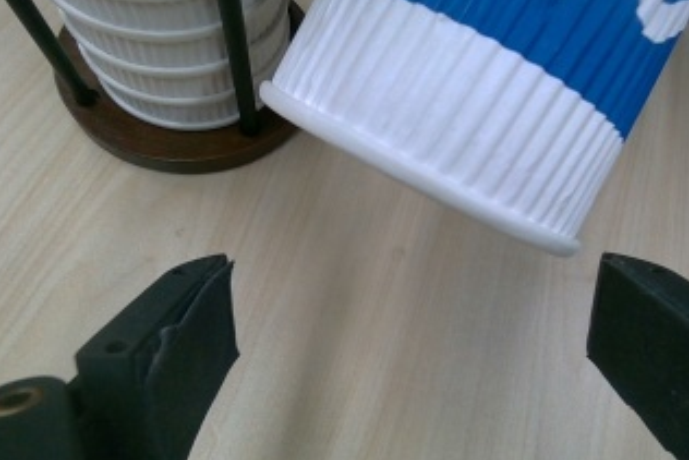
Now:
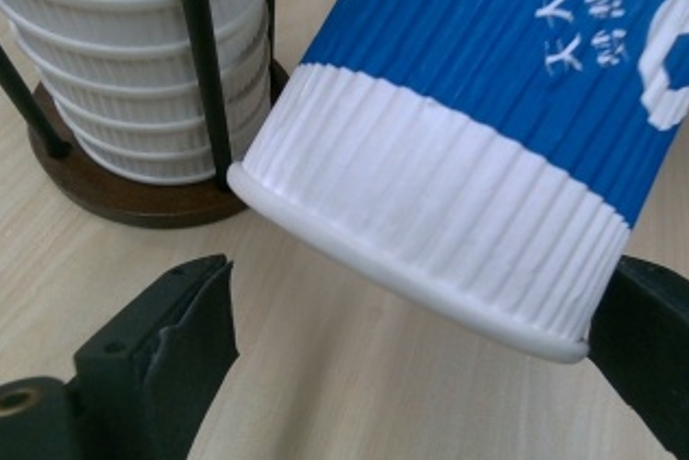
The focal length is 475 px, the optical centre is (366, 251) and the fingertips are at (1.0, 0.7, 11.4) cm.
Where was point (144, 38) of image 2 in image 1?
out of view
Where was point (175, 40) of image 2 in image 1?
out of view
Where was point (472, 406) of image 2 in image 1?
[491, 339]
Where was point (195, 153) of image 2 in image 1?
[219, 97]
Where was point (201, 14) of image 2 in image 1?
out of view
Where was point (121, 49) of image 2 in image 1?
out of view
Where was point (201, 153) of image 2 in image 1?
[225, 97]
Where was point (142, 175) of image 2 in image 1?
[168, 121]
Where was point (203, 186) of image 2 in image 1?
[228, 131]
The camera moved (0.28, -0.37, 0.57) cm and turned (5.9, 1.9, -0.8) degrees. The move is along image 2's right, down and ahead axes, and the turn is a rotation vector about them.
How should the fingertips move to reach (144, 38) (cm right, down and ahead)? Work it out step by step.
Match in image 1: out of view, so can't triangulate
Estimated depth ≈ 12.6 cm
Right of the camera = (x - centre x) × depth / focal length = (144 - 366) × 12.6 / 475 = -5.9 cm
Down from the camera = (y - centre y) × depth / focal length = (38 - 251) × 12.6 / 475 = -5.7 cm
From the fingertips = (right, down, depth) - fingertips = (-5.9, -5.7, 12.6) - (1.0, 0.7, 11.4) = (-6.9, -6.4, 1.2) cm
Between the fingers? no
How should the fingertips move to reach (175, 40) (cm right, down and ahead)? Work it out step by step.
Match in image 1: out of view, so can't triangulate
Estimated depth ≈ 12.9 cm
Right of the camera = (x - centre x) × depth / focal length = (175 - 366) × 12.9 / 475 = -5.2 cm
Down from the camera = (y - centre y) × depth / focal length = (40 - 251) × 12.9 / 475 = -5.7 cm
From the fingertips = (right, down, depth) - fingertips = (-5.2, -5.7, 12.9) - (1.0, 0.7, 11.4) = (-6.2, -6.4, 1.5) cm
Between the fingers? no
